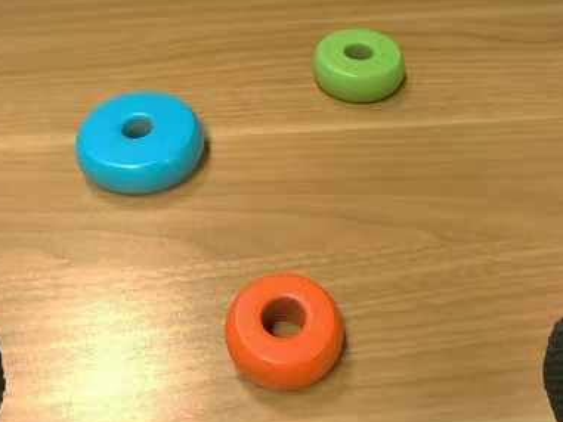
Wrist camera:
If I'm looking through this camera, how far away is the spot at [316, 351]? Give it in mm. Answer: 207mm
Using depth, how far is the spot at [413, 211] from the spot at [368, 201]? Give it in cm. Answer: 2.1cm
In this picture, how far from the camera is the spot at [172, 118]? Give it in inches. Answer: 11.2in
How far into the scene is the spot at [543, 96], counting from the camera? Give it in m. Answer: 0.329m
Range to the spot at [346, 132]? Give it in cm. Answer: 30.9cm
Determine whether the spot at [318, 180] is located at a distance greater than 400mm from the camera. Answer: No
